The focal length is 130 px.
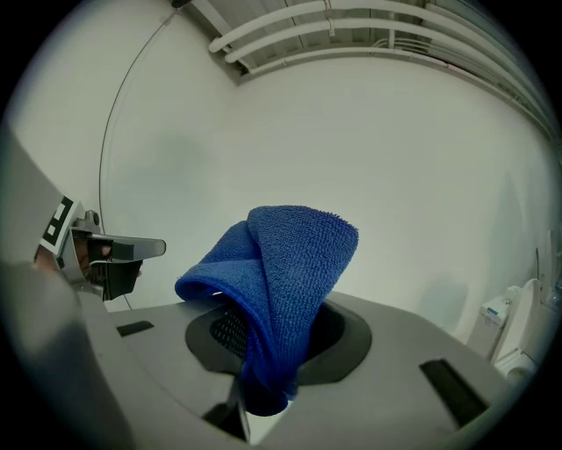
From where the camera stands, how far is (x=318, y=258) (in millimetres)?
68

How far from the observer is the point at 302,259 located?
6.9 cm

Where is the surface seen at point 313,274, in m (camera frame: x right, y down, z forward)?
(0.017, 0.027, 0.065)

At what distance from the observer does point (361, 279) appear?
0.625 metres

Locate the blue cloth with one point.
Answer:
(286, 272)

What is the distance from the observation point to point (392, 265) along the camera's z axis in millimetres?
581

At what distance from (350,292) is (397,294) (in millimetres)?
308

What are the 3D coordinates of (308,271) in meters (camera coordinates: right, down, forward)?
(0.014, 0.025, 0.066)

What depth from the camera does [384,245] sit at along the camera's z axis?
0.588 meters

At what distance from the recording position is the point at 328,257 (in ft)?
0.221

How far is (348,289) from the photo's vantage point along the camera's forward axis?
2.104ft

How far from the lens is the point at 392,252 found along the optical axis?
57.8 centimetres
